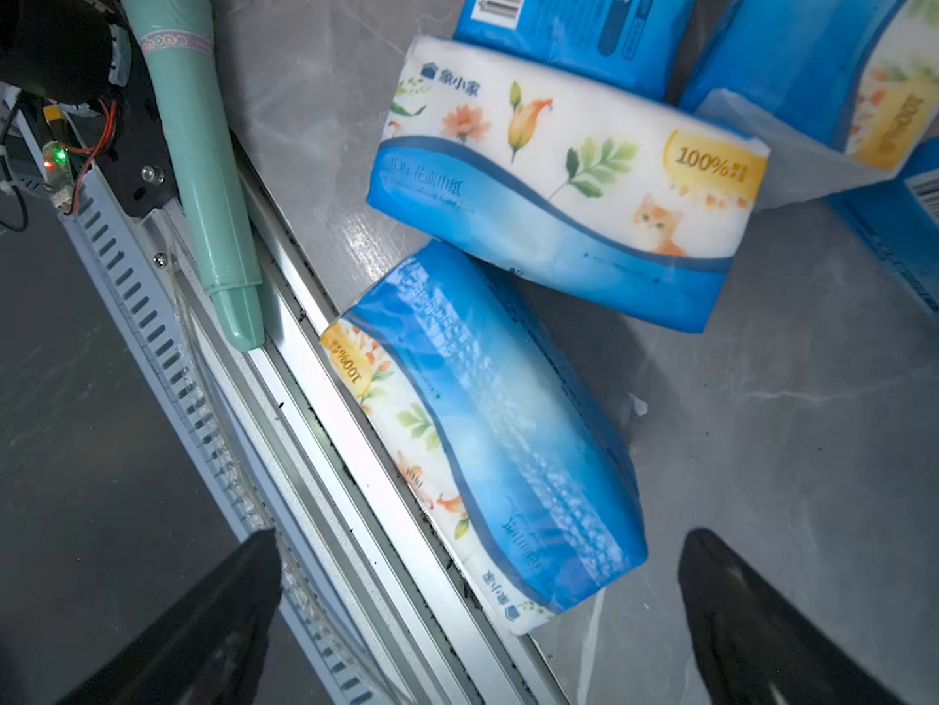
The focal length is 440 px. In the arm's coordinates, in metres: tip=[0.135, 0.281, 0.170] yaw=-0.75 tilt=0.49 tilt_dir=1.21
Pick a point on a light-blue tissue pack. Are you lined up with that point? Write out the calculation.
Light-blue tissue pack: pixel (501, 441)
Spot straight below the gripper: (521, 452)
Offset right in the picture ≈ -0.006 m
Offset up in the picture ≈ 0.004 m
Picture right, in the arm's axes = (cos(yaw), sin(yaw)) = (cos(-0.75), sin(-0.75)) = (0.732, -0.682)
Picture up, in the arm's axes = (-sin(yaw), cos(yaw)) = (0.682, 0.732)
Move = offset right × picture right + offset up × picture up = -0.006 × (0.732, -0.682) + 0.004 × (0.682, 0.732) = (-0.002, 0.007) m
Goal = tip + move = (0.135, 0.281) + (-0.002, 0.007) = (0.133, 0.288) m
Distance to move = √((-0.002)² + 0.007²) = 0.007 m
Lined up (within 0.02 m)? 0.007 < 0.02, so yes
